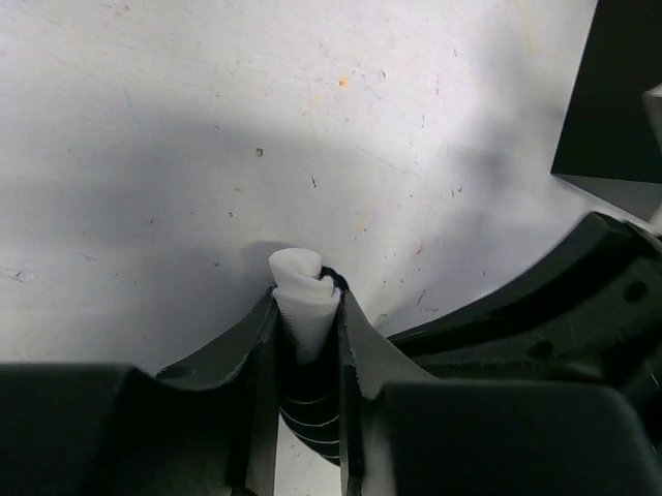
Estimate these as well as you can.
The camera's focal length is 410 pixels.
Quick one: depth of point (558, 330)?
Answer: Around 5.3 inches
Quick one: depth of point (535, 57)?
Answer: Around 9.2 inches
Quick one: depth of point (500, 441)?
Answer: Around 1.2 inches
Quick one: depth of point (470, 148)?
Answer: Around 8.4 inches
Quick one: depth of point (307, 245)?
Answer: Around 6.3 inches
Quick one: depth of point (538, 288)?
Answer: Around 6.1 inches
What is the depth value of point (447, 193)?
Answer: Around 8.3 inches
